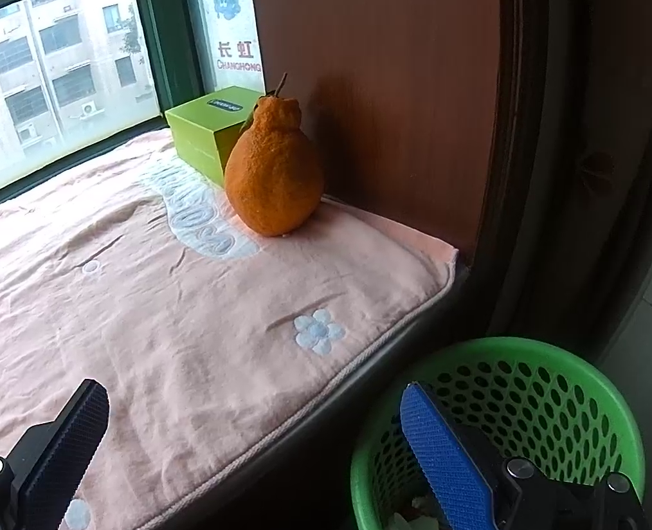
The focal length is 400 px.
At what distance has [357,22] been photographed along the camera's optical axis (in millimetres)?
320

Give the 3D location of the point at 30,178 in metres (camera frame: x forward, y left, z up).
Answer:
(0.643, 0.604, 0.190)

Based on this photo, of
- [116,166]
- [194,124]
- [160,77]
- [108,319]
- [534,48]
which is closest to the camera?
[534,48]

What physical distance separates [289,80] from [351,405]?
35.4 cm

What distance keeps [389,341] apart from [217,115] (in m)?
0.400

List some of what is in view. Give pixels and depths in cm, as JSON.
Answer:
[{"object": "wooden panel", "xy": [380, 54], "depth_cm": 32.5}, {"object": "green basket", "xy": [566, 375], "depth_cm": 33.8}]

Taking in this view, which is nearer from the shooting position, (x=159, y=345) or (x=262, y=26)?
(x=159, y=345)

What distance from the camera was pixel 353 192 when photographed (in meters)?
0.449

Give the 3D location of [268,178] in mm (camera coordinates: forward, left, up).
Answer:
(379, 55, 85)

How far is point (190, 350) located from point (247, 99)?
41.7cm

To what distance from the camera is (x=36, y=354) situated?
0.987 feet

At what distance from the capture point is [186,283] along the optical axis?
374 millimetres

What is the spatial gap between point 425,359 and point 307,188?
0.672 feet

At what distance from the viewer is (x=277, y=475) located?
0.258 metres

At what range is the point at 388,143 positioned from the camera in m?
0.379

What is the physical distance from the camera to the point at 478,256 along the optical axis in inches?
14.51

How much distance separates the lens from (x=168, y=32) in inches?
27.85
